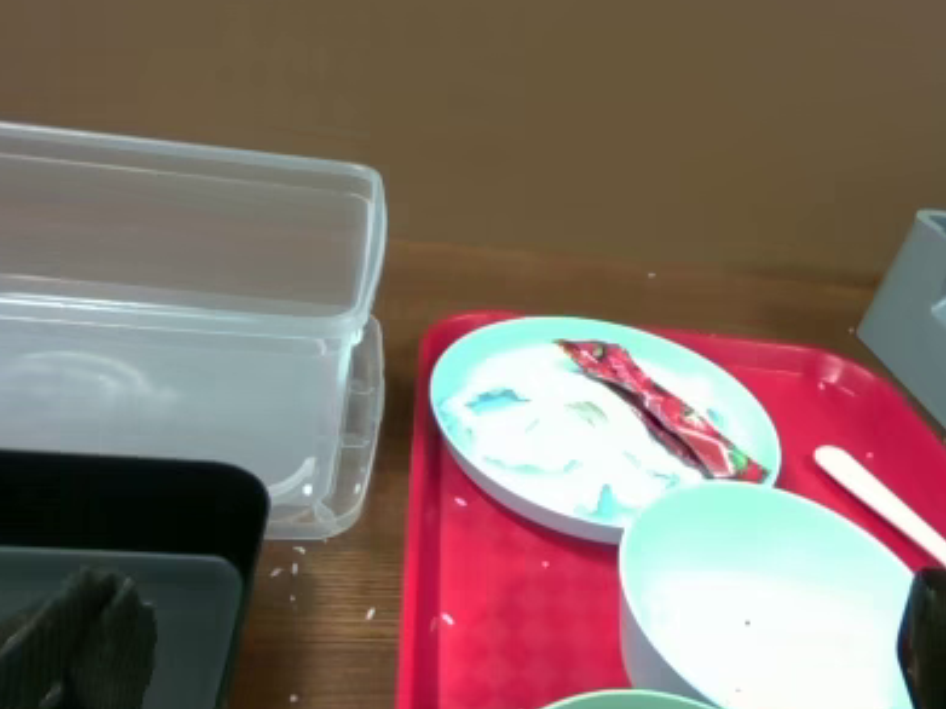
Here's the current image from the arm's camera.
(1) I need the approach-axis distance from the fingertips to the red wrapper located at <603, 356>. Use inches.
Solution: 13.3 in
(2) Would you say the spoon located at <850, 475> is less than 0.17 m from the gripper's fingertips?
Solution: no
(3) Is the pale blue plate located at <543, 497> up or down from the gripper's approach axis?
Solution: down
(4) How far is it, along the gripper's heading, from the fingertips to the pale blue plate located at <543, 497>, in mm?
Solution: 229 mm
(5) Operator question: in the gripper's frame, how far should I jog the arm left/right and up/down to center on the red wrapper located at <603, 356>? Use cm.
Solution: 4.5 cm to the right, 14.4 cm down
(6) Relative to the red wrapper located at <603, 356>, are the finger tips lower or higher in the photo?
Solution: lower
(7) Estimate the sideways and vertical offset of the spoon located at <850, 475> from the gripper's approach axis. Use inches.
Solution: 6.8 in to the right, 7.1 in down
